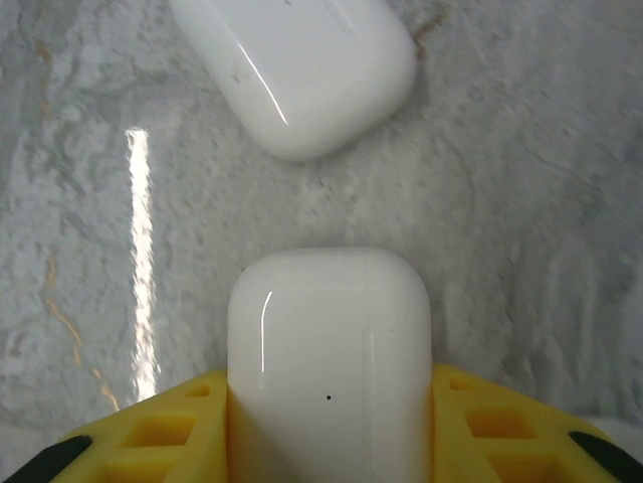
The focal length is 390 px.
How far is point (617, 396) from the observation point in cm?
10.2

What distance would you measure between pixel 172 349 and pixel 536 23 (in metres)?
0.132

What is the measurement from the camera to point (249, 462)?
0.232 feet

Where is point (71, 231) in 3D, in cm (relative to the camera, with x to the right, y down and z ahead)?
(-6.5, -0.2, 10.1)

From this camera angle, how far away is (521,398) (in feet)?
0.239

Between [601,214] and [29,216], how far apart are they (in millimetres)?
152

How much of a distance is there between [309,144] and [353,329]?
0.142 ft

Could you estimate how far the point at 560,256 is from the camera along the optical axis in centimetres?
10.4

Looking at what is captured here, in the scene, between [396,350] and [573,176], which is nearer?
[396,350]

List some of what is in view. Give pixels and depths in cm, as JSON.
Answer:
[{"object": "glossy white rounded charging case", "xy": [329, 342], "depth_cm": 8.0}]

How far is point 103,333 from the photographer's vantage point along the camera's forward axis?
0.099m

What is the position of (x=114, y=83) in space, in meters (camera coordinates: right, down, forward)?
(-0.056, -0.042, 0.104)

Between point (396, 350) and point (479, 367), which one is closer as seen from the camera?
point (396, 350)

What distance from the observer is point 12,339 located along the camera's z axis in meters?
0.099

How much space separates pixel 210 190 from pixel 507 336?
0.087 m

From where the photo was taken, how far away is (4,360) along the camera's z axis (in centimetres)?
9.8

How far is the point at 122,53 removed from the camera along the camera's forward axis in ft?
0.344
